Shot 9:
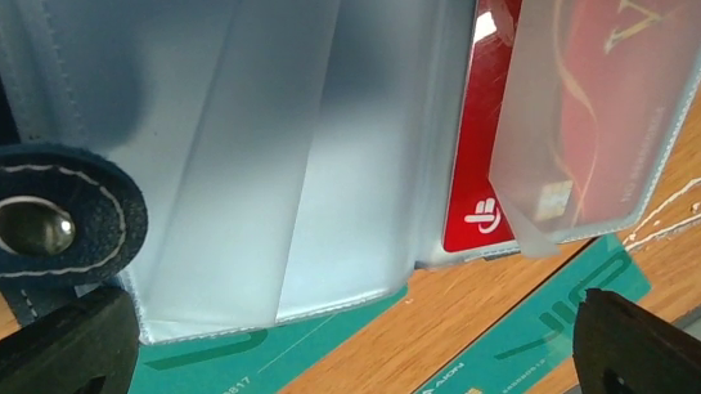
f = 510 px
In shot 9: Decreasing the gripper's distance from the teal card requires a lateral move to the right.
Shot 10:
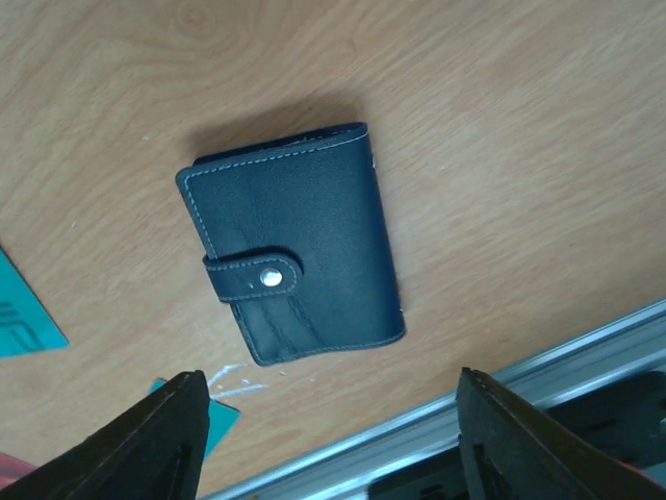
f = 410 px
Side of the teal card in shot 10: left.
